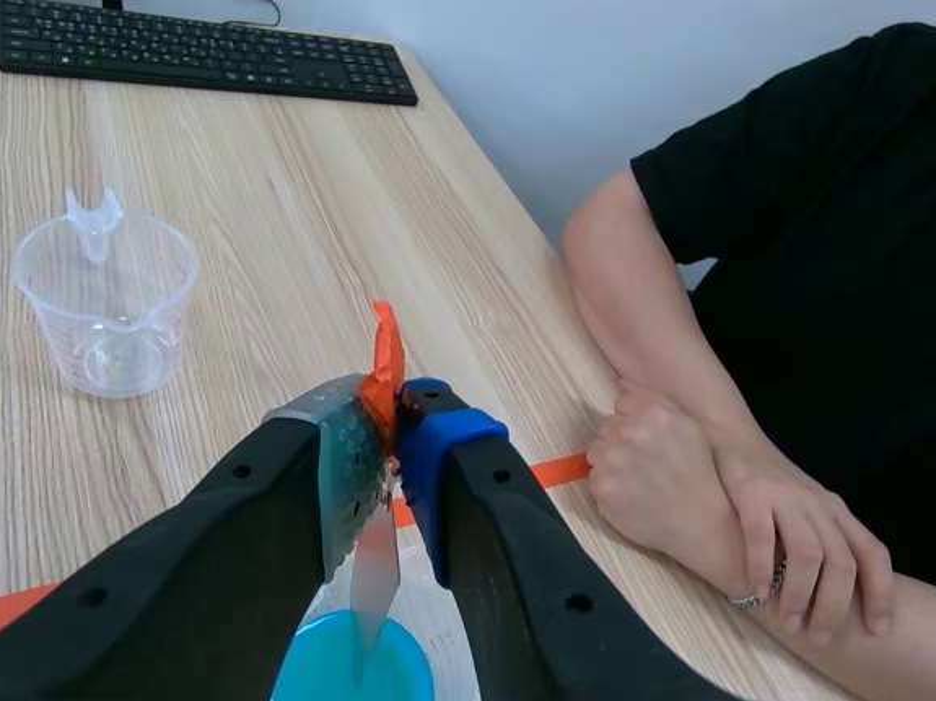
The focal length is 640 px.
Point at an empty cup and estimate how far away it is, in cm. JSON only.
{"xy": [104, 303], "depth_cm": 42.3}
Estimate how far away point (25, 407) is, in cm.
37.9
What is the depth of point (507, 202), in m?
0.67
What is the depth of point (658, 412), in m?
0.43
